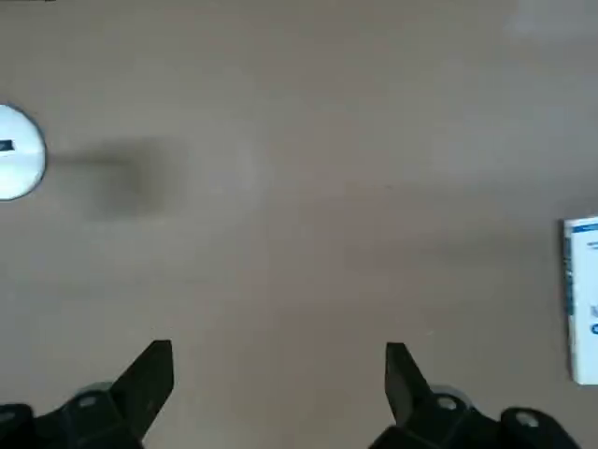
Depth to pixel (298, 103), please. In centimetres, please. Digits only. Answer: 50.4
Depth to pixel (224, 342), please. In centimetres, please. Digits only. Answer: 55.8
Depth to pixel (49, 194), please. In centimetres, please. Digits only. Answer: 54.6
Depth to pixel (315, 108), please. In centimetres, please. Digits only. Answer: 50.3
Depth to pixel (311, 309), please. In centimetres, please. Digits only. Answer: 54.1
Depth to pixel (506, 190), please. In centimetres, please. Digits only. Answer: 49.9
